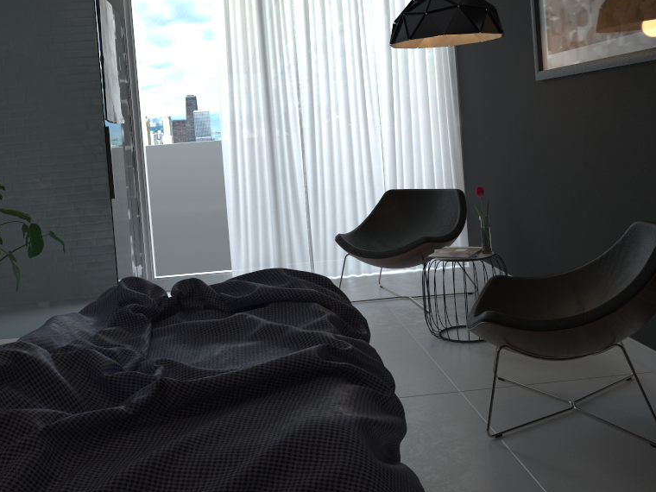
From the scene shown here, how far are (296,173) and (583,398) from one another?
10.4 feet

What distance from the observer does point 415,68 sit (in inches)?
227

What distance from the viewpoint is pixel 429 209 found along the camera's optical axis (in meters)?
5.29

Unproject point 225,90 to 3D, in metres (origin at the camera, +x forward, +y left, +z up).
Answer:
(5.68, 0.78, 1.18)

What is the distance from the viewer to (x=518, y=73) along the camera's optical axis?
4.58 meters

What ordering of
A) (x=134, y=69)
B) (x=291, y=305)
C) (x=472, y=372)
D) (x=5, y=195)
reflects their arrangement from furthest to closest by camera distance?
(x=134, y=69), (x=5, y=195), (x=472, y=372), (x=291, y=305)

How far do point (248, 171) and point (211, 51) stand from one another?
97 centimetres

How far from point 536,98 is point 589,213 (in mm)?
845

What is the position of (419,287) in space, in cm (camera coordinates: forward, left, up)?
(544, -64, -28)

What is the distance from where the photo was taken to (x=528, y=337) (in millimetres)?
2739

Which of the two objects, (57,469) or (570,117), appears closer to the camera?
(57,469)

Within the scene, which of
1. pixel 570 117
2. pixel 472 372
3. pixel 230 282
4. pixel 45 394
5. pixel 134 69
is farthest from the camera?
pixel 134 69

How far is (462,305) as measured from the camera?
484 centimetres

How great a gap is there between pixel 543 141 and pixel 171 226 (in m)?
2.91

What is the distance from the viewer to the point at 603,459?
8.70 ft

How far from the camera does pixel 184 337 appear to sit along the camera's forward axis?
2464 millimetres

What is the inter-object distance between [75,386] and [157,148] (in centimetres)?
397

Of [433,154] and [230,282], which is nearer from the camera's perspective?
[230,282]

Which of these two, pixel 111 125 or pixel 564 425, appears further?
pixel 111 125

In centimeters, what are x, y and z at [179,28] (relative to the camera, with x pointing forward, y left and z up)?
(565, 113, 166)

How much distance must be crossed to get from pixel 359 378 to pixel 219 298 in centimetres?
84

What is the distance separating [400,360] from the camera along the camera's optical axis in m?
3.83

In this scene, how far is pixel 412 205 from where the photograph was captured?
17.6 ft
